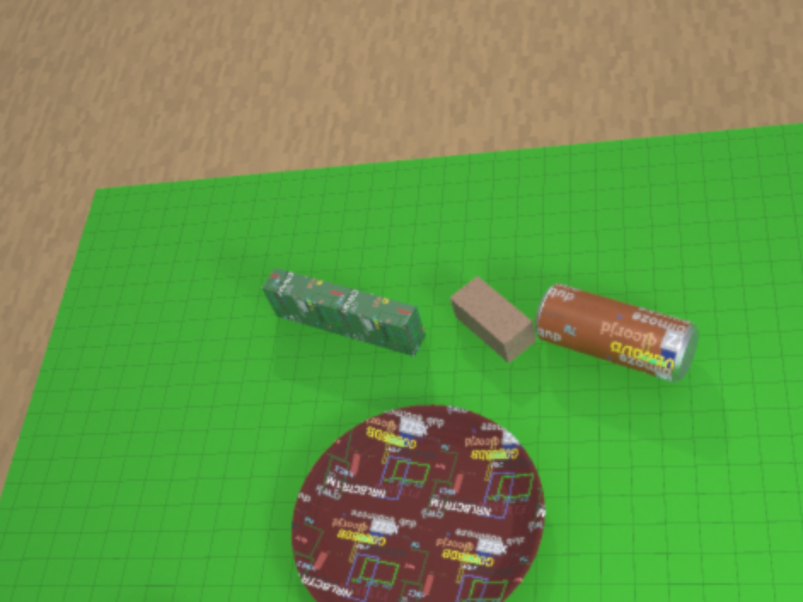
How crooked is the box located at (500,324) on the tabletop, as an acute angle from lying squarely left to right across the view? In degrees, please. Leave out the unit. 52
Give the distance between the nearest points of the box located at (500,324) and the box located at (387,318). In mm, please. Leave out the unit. 33
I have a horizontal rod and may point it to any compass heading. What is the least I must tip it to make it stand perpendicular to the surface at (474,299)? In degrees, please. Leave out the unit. 90
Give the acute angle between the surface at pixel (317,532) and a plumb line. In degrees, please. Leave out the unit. 57
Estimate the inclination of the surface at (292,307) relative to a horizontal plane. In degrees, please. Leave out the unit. 90
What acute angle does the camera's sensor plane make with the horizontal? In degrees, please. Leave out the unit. 39
